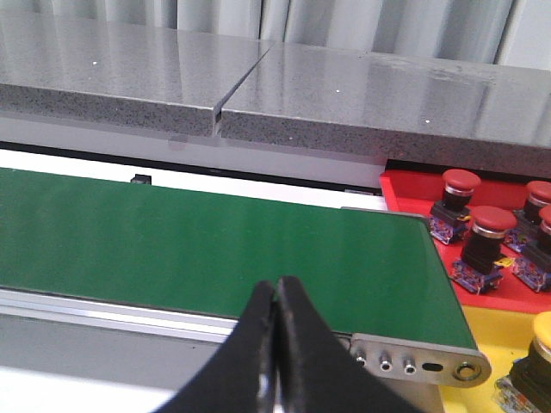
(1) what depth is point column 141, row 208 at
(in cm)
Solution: 35.1 cm.
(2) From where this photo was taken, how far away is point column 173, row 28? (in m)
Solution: 1.080 m.
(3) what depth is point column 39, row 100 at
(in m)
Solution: 0.543 m.
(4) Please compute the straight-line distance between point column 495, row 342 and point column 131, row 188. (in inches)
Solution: 13.0 in.
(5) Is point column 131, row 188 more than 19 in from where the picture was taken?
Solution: No.
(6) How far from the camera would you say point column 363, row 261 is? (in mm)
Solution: 314 mm.
